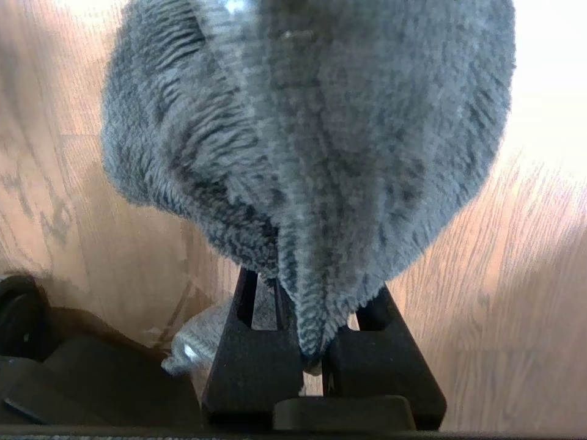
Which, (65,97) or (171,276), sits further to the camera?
(171,276)

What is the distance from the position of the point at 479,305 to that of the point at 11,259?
621mm

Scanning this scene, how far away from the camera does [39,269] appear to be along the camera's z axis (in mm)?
488

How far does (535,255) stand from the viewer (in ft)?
1.707

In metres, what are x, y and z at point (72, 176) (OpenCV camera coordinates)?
(-0.256, -0.050, 0.439)

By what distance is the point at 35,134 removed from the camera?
1.370 ft

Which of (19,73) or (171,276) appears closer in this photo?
(19,73)

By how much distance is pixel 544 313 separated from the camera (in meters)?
0.562

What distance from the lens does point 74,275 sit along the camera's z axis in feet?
1.617

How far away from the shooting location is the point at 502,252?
1.683ft

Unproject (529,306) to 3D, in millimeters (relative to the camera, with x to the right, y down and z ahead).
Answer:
(323, 119, 555)

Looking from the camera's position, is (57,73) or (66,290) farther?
(66,290)

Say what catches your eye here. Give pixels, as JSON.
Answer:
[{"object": "fluffy grey cloth", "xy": [304, 123]}]

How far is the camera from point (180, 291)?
50.6cm

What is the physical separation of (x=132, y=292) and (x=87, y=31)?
311 mm

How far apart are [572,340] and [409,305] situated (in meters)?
0.260

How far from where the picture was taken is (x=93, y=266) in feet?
1.603

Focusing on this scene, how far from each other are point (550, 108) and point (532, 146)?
4.2 centimetres
